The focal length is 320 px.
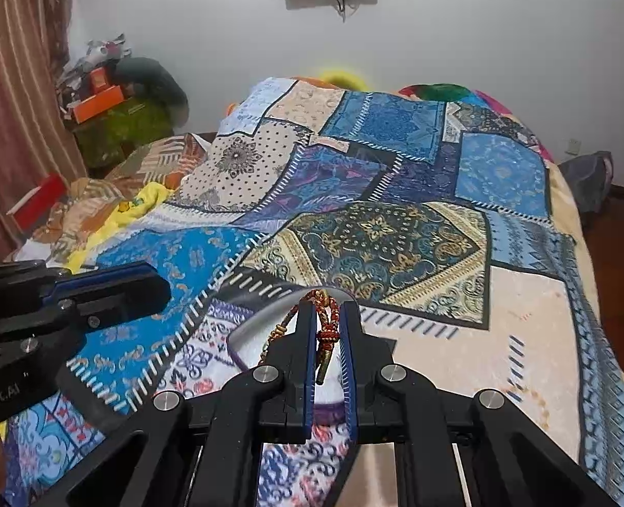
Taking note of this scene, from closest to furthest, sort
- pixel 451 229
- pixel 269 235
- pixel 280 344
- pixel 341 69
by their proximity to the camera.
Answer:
pixel 280 344, pixel 451 229, pixel 269 235, pixel 341 69

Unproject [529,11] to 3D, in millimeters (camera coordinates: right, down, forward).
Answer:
(925, -1014, 801)

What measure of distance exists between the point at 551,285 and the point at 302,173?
461 millimetres

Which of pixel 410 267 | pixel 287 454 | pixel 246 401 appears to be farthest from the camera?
pixel 410 267

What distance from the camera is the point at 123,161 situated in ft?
3.996

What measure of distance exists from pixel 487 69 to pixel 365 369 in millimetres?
1501

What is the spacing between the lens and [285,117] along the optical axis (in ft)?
2.150

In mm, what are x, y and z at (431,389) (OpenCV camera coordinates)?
(30, 35, 71)

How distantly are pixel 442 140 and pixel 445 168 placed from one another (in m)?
0.098

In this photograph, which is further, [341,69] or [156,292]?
[341,69]

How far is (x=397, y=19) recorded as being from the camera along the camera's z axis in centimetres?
104.4

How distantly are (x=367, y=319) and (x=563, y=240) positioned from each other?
11.78 inches

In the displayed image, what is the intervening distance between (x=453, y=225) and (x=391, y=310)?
13.0 centimetres

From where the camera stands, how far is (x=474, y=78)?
44.20 inches

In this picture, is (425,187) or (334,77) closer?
(425,187)

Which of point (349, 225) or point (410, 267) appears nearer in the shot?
point (410, 267)

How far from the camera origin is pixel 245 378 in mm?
78

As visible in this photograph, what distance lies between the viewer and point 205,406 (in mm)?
72

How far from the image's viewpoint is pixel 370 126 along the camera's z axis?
663 mm

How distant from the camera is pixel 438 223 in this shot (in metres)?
0.321

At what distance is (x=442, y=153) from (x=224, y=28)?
1.320 meters

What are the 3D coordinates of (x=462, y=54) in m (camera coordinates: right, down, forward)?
(0.655, -0.855, 1.065)

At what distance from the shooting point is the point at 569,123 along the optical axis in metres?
1.072
